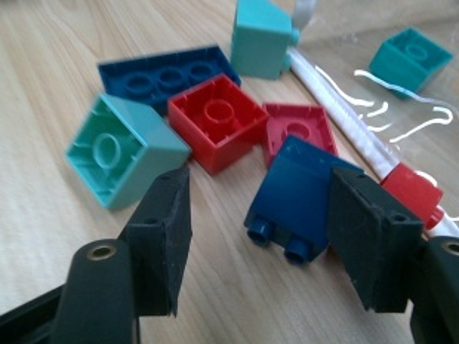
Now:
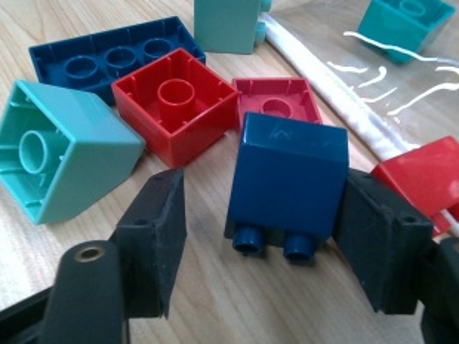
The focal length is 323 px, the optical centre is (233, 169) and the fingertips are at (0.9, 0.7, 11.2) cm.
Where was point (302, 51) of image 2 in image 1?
[321, 81]
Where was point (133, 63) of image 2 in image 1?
[181, 83]
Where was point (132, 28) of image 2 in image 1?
[181, 54]
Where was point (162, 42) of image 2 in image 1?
[204, 66]
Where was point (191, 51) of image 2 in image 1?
[230, 76]
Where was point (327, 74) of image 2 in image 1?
[341, 104]
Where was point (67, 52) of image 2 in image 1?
[126, 69]
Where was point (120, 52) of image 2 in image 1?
[170, 72]
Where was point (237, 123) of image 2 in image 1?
[265, 140]
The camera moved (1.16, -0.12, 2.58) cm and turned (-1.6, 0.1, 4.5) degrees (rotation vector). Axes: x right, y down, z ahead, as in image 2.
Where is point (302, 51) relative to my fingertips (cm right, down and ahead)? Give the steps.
Same point in image 1: (321, 81)
Lens distortion: small
Corrected for the turn = (321, 81) rotated by (1.6, -0.1, -4.5) degrees = (314, 65)
Parallax in y = 65 - 51 = 14 px
Pixels from centre = 65 - 169 = -104 px
Depth = (focal length * move down - pixels from centre * move ahead) / parallax = (323 * (-0.12) - (-104) * 2.58) / 14 = (-38.76 - (-268.32)) / 14 = 229.56 / 14 = 16.4 cm
Right of the camera = (x - centre x) * depth / focal length = (302 - 233) * 16.4 / 323 = 3.5 cm
Down from the camera = (y - centre y) * depth / focal length = (51 - 169) * 16.4 / 323 = -6.0 cm
Offset = (right, down, depth) - fingertips = (3.5, -6.0, 16.4) - (0.9, 0.7, 11.2) = (2.6, -6.7, 5.2) cm
Is that point where the fingertips would close? no
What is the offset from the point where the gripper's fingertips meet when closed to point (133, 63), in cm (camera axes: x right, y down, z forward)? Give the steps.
Same point in image 1: (181, 83)
Lens distortion: small
Corrected for the turn = (181, 83) rotated by (1.6, -0.1, -4.5) degrees = (173, 78)
Parallax in x = 173 - 133 = 40 px
Pixels from centre = 173 - 233 = -60 px
Depth = (focal length * move right - pixels from centre * move ahead) / parallax = (323 * 1.16 - (-60) * 2.58) / 40 = (374.68 - (-154.8)) / 40 = 529.48 / 40 = 13.2 cm
Right of the camera = (x - centre x) * depth / focal length = (133 - 233) * 13.2 / 323 = -4.1 cm
Down from the camera = (y - centre y) * depth / focal length = (63 - 169) * 13.2 / 323 = -4.3 cm
Offset = (right, down, depth) - fingertips = (-4.1, -4.3, 13.2) - (0.9, 0.7, 11.2) = (-5.0, -5.0, 2.0) cm
Is that point where the fingertips would close? no
